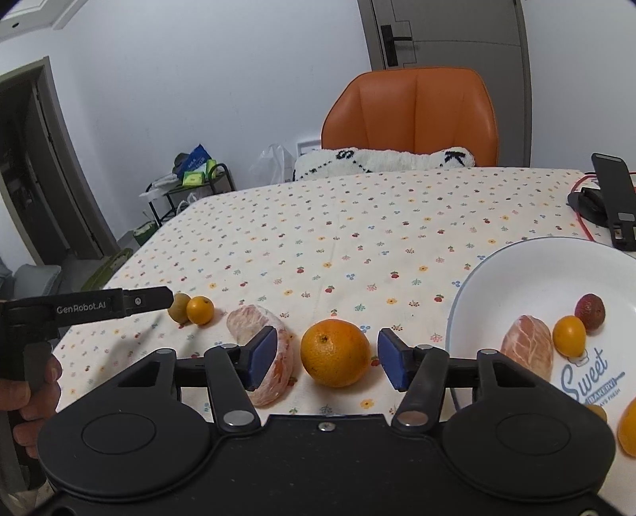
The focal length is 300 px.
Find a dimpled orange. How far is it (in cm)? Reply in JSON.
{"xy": [335, 353], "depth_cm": 15.8}
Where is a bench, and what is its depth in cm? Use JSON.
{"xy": [358, 246], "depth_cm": 29.2}
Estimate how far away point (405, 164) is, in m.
0.632
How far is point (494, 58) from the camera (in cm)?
108.2
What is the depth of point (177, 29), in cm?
123.1
